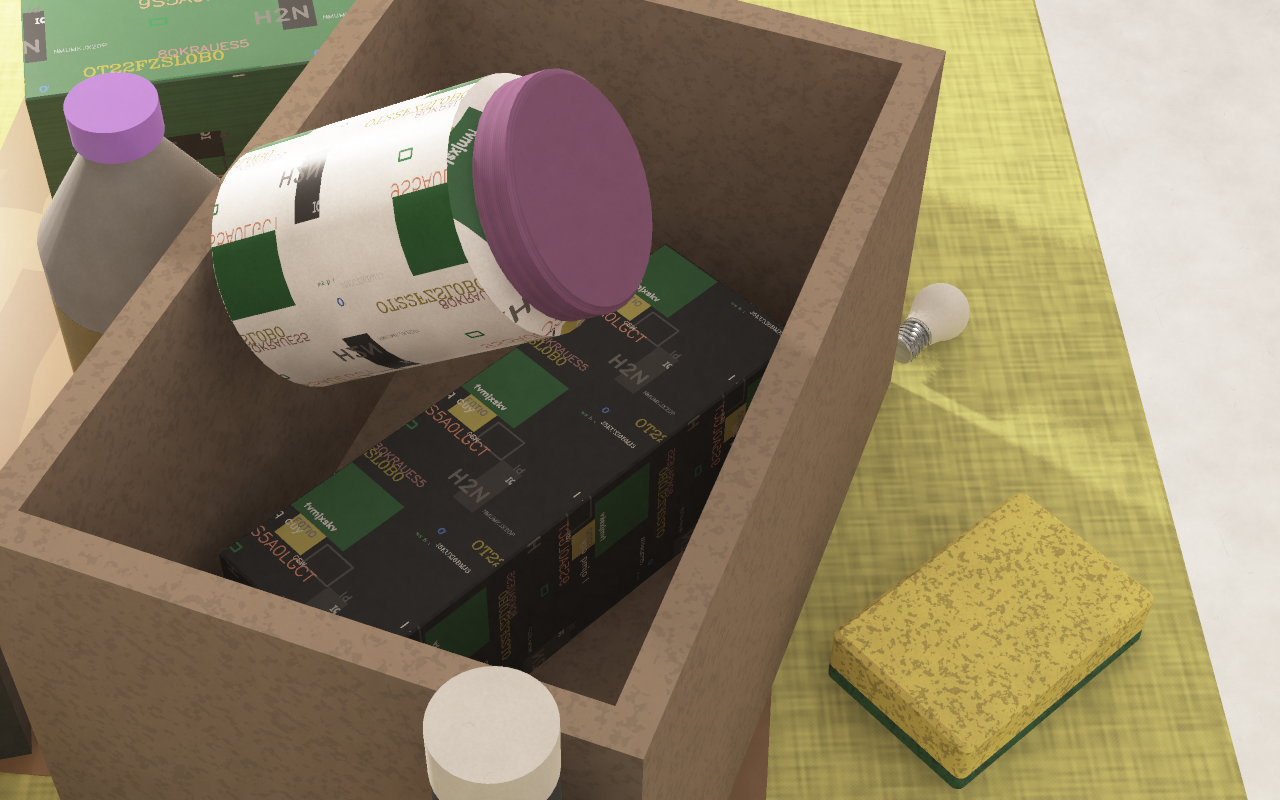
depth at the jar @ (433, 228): 0.564 m
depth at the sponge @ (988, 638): 0.703 m
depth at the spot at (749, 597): 0.602 m
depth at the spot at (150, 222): 0.658 m
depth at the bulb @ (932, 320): 0.814 m
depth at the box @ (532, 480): 0.679 m
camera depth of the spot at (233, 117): 0.836 m
